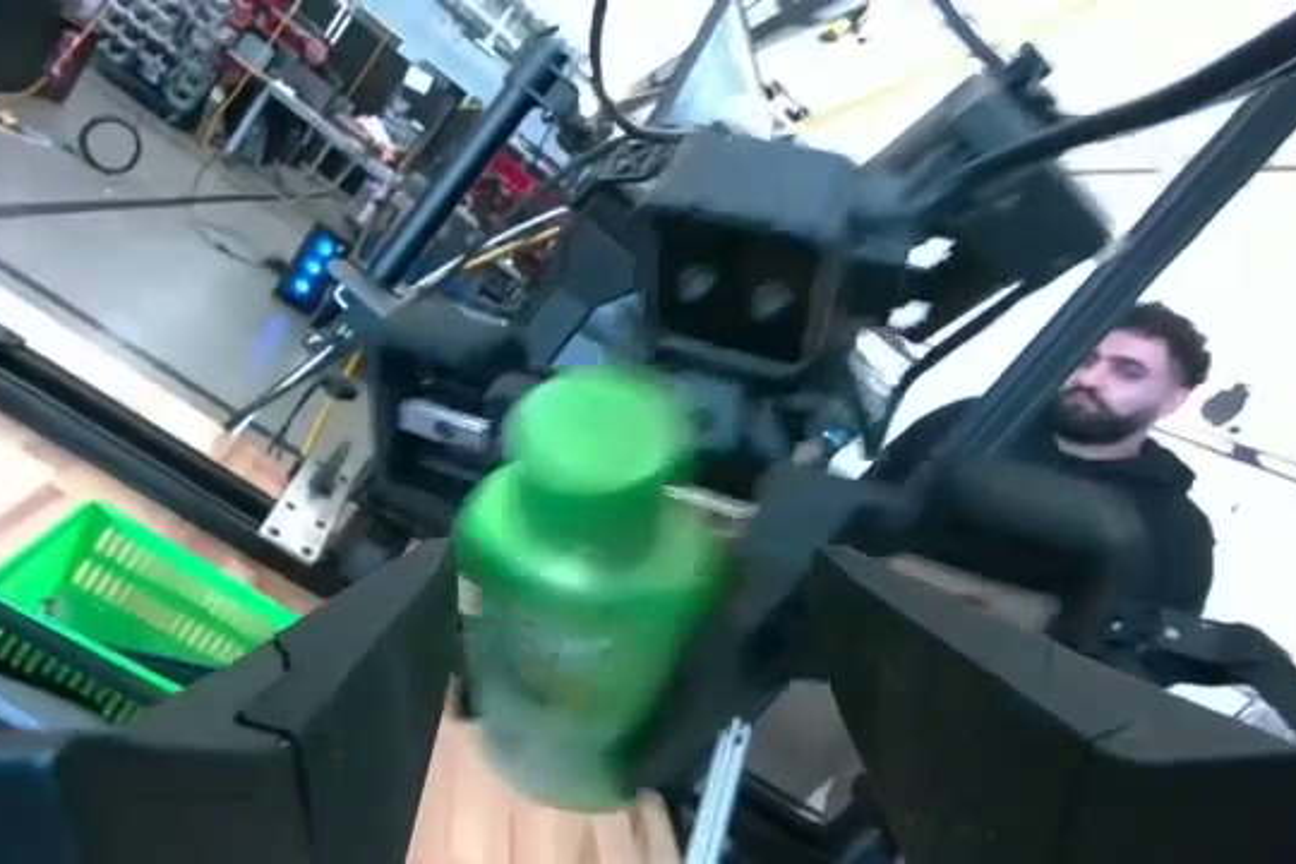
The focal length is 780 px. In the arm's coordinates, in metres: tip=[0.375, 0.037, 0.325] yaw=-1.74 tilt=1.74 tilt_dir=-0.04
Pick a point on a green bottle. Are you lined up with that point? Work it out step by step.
Green bottle: at (589, 555)
Spot straight below the gripper: below the image
Gap right in the image ~ -0.006 m
Gap up in the image ~ 0.006 m
Image right, in the arm's axes = (cos(yaw), sin(yaw)) = (cos(-1.74), sin(-1.74)) = (-0.168, -0.986)
Image up, in the arm's axes = (-sin(yaw), cos(yaw)) = (0.986, -0.168)
Move = gap right * image right + gap up * image up = -0.006 * (-0.168, -0.986) + 0.006 * (0.986, -0.168) = (0.007, 0.005) m
Goal = tip + move = (0.375, 0.037) + (0.007, 0.005) = (0.382, 0.042) m
Distance to move = sqrt(0.007**2 + 0.005**2) = 0.009 m
Lined up (within 0.02 m)? 0.009 < 0.02, so yes
